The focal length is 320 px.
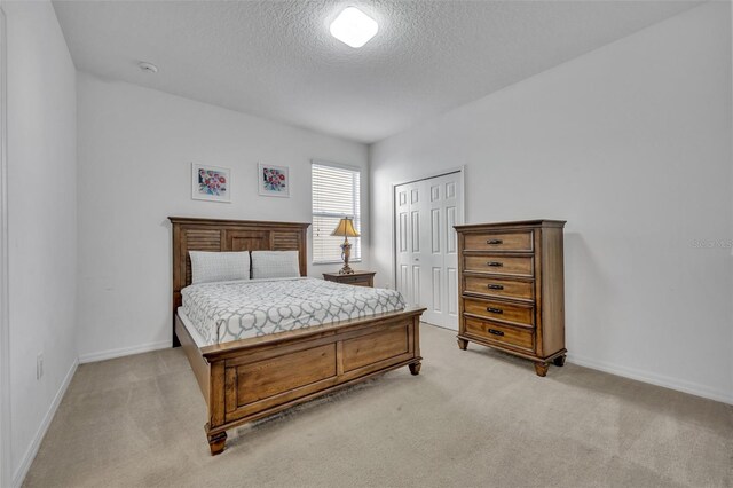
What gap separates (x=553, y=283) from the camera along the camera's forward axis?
279 centimetres

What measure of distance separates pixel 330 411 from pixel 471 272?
184 cm

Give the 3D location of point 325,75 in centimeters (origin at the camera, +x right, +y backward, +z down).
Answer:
(-39, -312, -163)

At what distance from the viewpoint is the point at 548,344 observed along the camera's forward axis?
8.71 feet

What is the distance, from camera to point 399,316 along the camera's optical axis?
2.52m

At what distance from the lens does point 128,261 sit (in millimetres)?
3252

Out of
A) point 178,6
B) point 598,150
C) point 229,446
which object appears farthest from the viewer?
point 598,150

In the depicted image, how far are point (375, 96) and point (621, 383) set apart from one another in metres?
3.45

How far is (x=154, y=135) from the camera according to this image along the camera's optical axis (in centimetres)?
342

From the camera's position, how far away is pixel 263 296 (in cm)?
256

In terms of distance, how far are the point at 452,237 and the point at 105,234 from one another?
12.1 feet

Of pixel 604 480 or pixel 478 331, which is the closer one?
pixel 604 480

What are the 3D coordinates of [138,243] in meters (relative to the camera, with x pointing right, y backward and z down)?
(-2.34, -3.30, -0.01)

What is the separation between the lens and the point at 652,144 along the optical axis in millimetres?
2473

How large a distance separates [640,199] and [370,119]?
118 inches

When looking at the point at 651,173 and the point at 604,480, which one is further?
the point at 651,173

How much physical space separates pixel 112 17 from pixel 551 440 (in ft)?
13.0

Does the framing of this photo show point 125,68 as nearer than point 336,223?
Yes

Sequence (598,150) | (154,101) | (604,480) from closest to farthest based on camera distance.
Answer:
1. (604,480)
2. (598,150)
3. (154,101)

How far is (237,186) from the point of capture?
3973mm

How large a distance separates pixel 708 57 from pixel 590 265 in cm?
163

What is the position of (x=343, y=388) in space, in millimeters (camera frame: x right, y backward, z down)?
(-167, -2299, 1031)

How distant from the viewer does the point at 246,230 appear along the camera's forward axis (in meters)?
3.90
